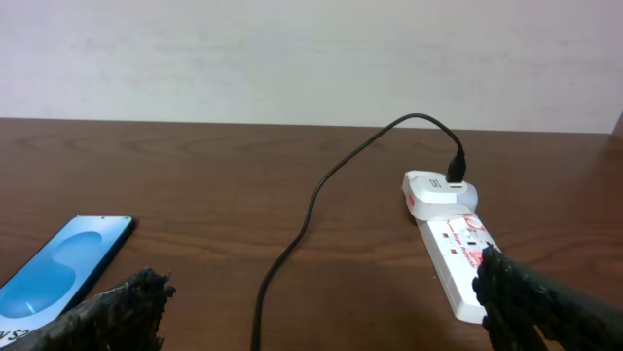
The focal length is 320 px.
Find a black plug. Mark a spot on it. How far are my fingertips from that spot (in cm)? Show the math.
Where the fingertips would meet: pixel (307, 290), depth ≈ 9.5 cm
Black plug: pixel (458, 166), depth ≈ 33.6 cm
Forward = object depth - fingertip depth = 33.6 - 9.5 = 24.1 cm
Right of the fingertips ≈ 16.0 cm
Down from the fingertips ≈ -4.3 cm
Distance = √(forward² + right² + down²) = √(24.1² + 16.0² + (-4.3)²) = 29.2 cm
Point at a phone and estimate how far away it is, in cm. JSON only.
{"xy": [49, 287], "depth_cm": 27.8}
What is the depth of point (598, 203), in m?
0.411
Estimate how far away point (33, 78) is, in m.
0.590
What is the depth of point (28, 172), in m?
0.459
